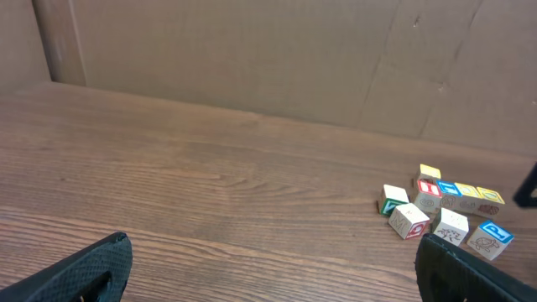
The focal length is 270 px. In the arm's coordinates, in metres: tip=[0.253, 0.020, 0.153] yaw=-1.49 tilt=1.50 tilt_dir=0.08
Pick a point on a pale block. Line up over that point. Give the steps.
Pale block: at (450, 223)
Where the gripper would land: below the picture
Error right in the picture ~ 0.243 m
Error up in the picture ~ 0.178 m
Picture right, in the arm's axes = (cos(yaw), sin(yaw)) = (cos(-1.49), sin(-1.49)) = (0.081, -0.997)
Picture up, in the arm's axes = (-sin(yaw), cos(yaw)) = (0.997, 0.081)
Move = error right * picture right + error up * picture up = 0.243 * (0.081, -0.997) + 0.178 * (0.997, 0.081) = (0.197, -0.228) m
Goal = tip + move = (0.253, 0.020) + (0.197, -0.228) = (0.450, -0.208) m
Distance to move = sqrt(0.197**2 + (-0.228)**2) = 0.301 m
Lined up before moving (within 0.02 m)? 0.301 >= 0.02, so no
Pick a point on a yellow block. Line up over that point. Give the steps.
Yellow block: at (491, 195)
Where the gripper would land: below the picture
Error right in the picture ~ 0.346 m
Error up in the picture ~ 0.246 m
Picture right, in the arm's axes = (cos(yaw), sin(yaw)) = (cos(-1.49), sin(-1.49)) = (0.081, -0.997)
Picture up, in the arm's axes = (-sin(yaw), cos(yaw)) = (0.997, 0.081)
Move = error right * picture right + error up * picture up = 0.346 * (0.081, -0.997) + 0.246 * (0.997, 0.081) = (0.273, -0.325) m
Goal = tip + move = (0.253, 0.020) + (0.273, -0.325) = (0.526, -0.305) m
Distance to move = sqrt(0.273**2 + (-0.325)**2) = 0.424 m
Lined up before moving (within 0.02 m)? 0.424 >= 0.02, so no
